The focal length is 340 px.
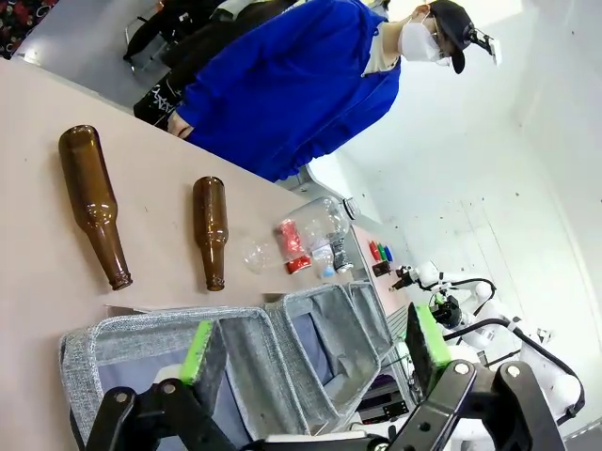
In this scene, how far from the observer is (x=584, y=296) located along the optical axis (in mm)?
2501

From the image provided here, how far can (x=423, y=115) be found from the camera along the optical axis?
8.742ft

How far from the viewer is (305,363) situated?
1.588 ft

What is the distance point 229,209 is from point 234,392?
1.128 feet

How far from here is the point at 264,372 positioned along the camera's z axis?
1.478 feet

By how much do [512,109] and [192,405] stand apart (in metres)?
3.597

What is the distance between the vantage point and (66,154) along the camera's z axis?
30.9 centimetres

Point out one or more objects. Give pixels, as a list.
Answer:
- red can [291,242]

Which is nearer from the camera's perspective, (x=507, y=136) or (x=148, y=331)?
(x=148, y=331)

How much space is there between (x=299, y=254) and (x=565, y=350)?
3.457 m

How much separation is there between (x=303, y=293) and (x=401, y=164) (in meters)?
3.166

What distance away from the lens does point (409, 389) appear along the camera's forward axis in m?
1.826

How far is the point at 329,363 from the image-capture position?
28.95 inches

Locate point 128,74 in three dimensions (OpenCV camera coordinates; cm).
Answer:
(-93.3, -84.0, 152.7)

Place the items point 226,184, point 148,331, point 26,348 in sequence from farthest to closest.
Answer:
point 226,184 → point 148,331 → point 26,348

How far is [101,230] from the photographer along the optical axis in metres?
0.317

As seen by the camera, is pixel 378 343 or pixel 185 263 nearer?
pixel 185 263

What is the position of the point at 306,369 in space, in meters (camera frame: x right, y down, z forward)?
(0.007, 0.210, 0.482)
